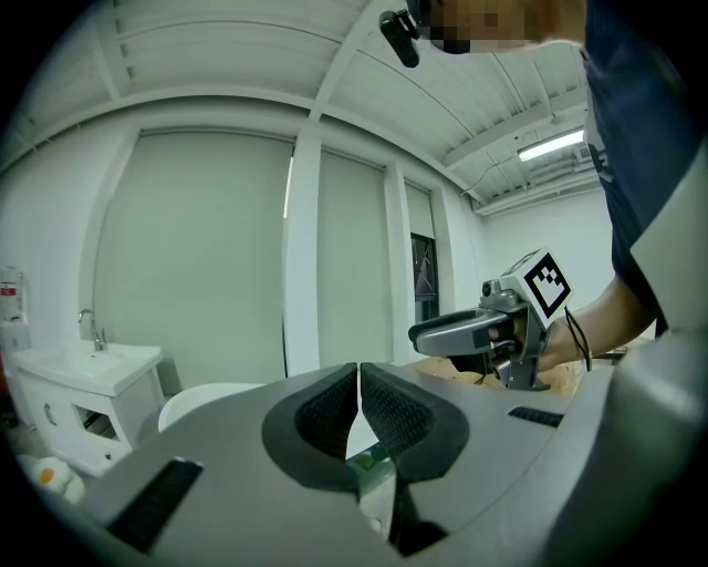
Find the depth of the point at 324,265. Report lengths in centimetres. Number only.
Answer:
126.2
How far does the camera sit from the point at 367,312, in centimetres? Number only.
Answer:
141.9
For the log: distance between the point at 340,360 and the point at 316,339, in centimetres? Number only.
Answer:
33.6
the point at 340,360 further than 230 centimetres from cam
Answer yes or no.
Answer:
no
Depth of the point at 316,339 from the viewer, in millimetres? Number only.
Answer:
1068
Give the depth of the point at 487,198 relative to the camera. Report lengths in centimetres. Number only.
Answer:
245.4
